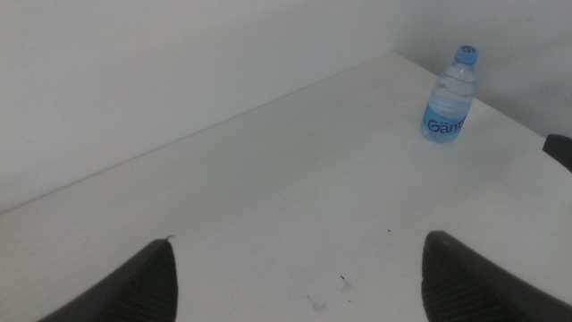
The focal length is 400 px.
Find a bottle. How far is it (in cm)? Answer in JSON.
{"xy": [448, 107], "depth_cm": 62.3}
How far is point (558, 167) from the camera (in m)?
0.644
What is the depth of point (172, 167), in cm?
66.5
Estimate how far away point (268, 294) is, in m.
0.498
